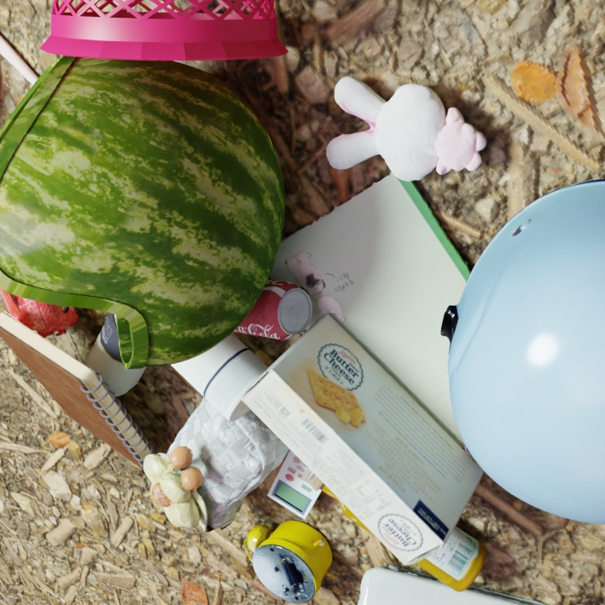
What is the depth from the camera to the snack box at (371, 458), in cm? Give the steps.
Opposite edges: (284, 354), (454, 528)
Physical size parallel to the image plane ~ 21.9 cm
Size in pixels = sqrt((454 - 284)**2 + (528 - 354)**2) = 243 px
Focal length ~ 770 px
Depth = focal length * physical size / size in pixels = 770 * 21.9 / 243 = 69.4 cm
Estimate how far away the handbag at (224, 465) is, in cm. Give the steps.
Opposite edges: (164, 514), (259, 420)
Physical size parallel to the image plane ~ 14.3 cm
Size in pixels = sqrt((259 - 164)**2 + (514 - 420)**2) = 134 px
Depth = focal length * physical size / size in pixels = 770 * 14.3 / 134 = 82.2 cm
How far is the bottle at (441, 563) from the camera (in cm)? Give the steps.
Opposite edges: (340, 502), (471, 586)
Physical size parallel to the image plane ~ 15.2 cm
Size in pixels = sqrt((471 - 340)**2 + (586 - 502)**2) = 156 px
Depth = focal length * physical size / size in pixels = 770 * 15.2 / 156 = 75.0 cm
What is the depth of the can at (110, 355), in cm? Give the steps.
Opposite edges: (101, 327), (135, 385)
Physical size parallel to the image plane ~ 7.6 cm
Size in pixels = sqrt((135 - 101)**2 + (385 - 327)**2) = 67 px
Depth = focal length * physical size / size in pixels = 770 * 7.6 / 67 = 87.3 cm
